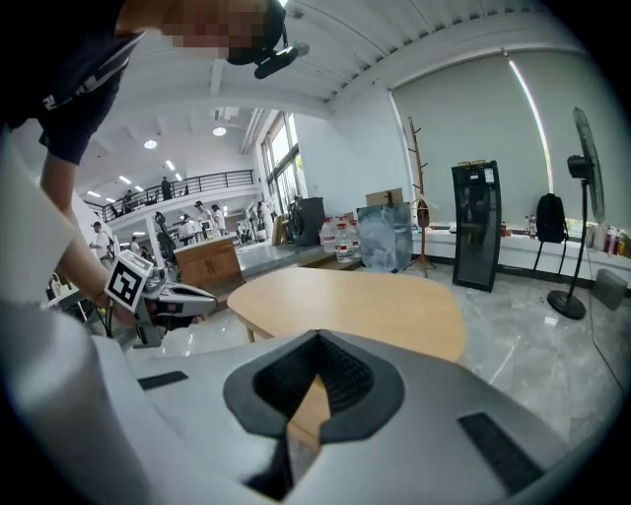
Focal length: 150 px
am i right that the spot at pixel (379,184) is further from camera than the spot at pixel (363,304)
Answer: Yep
Find the distance between the spot at pixel (415,303) and the camera. Round it.
Answer: The depth is 42 centimeters.
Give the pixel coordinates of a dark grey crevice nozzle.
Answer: I don't see any dark grey crevice nozzle in this image.
